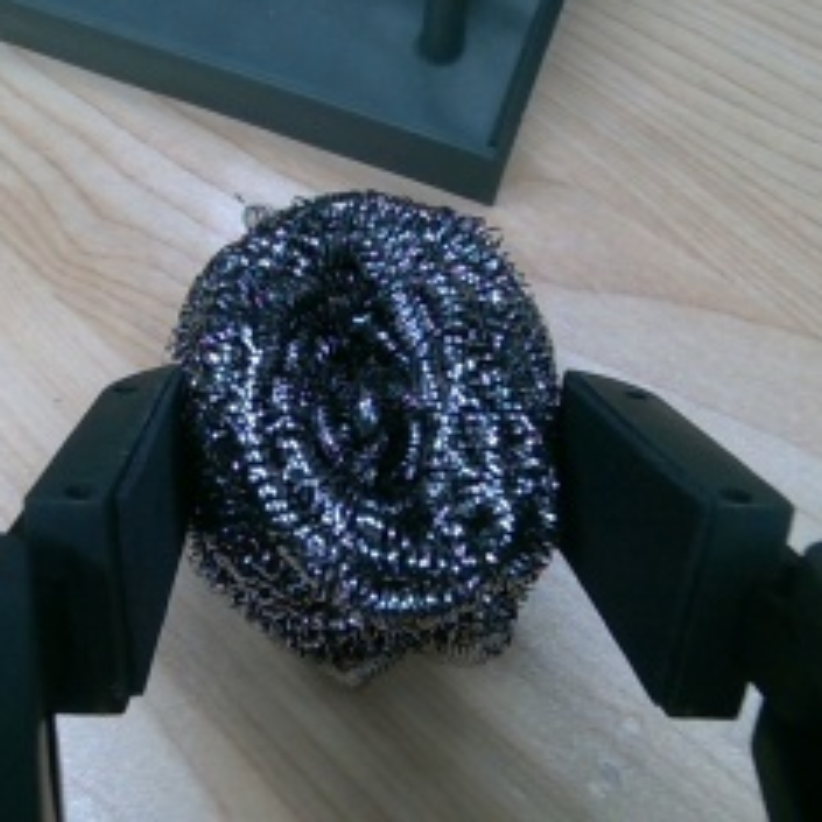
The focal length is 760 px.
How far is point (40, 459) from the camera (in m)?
0.14
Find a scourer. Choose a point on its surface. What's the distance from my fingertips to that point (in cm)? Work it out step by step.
Where the fingertips would meet: at (370, 446), depth ≈ 11.2 cm
Scourer: at (365, 351), depth ≈ 9.4 cm
Ahead = object depth - fingertip depth = 9.4 - 11.2 = -1.8 cm
Right of the fingertips ≈ -0.2 cm
Down from the fingertips ≈ -1.3 cm
Distance = √(ahead² + right² + down²) = √((-1.8)² + (-0.2)² + (-1.3)²) = 2.2 cm
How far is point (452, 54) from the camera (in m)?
0.15
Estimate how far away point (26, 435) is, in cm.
13.8
